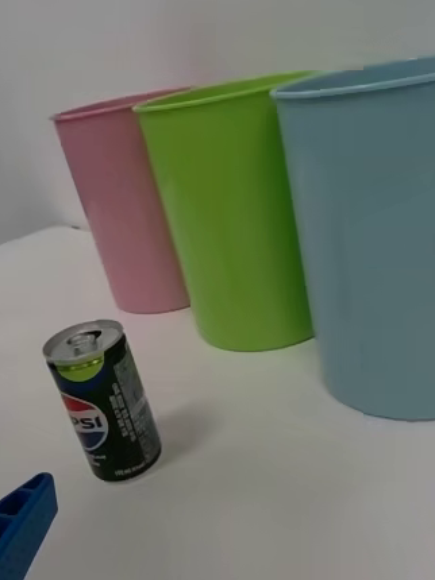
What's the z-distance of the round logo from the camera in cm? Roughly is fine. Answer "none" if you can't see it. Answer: ~34 cm
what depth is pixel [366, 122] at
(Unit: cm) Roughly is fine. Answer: ~29 cm
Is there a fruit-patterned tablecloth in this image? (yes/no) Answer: No
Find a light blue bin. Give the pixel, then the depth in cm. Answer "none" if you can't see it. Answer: [410, 236], 31 cm
